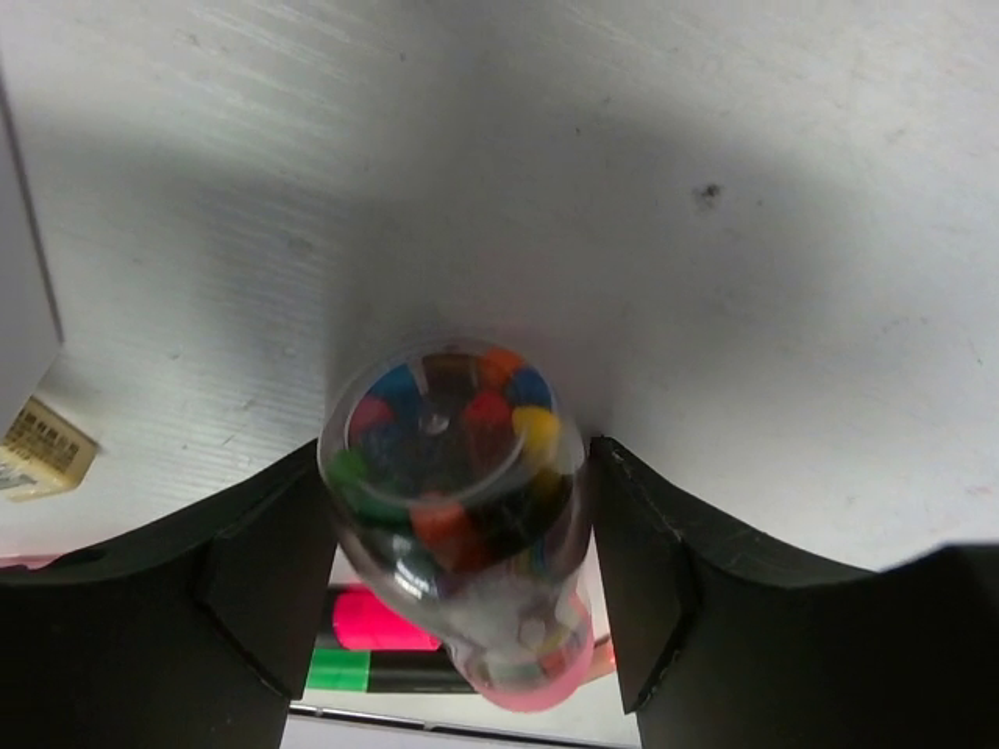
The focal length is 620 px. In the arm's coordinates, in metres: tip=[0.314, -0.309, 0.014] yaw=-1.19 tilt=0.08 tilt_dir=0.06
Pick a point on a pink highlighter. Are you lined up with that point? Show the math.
Pink highlighter: at (359, 623)
Spot straight below the gripper: (465, 449)
Error right in the image ≈ -0.039 m
Error up in the image ≈ -0.086 m
Image right, in the arm's axes = (cos(yaw), sin(yaw)) = (cos(-1.19), sin(-1.19)) = (0.372, -0.928)
Image up, in the arm's axes = (-sin(yaw), cos(yaw)) = (0.928, 0.372)
Move = error right × image right + error up × image up = -0.039 × (0.372, -0.928) + (-0.086) × (0.928, 0.372) = (-0.094, 0.004) m
Target = tip + move = (0.314, -0.309) + (-0.094, 0.004) = (0.220, -0.305) m
Distance to move = √((-0.094)² + 0.004²) = 0.094 m
Lined up (within 0.02 m)? 0.094 ≥ 0.02, so no
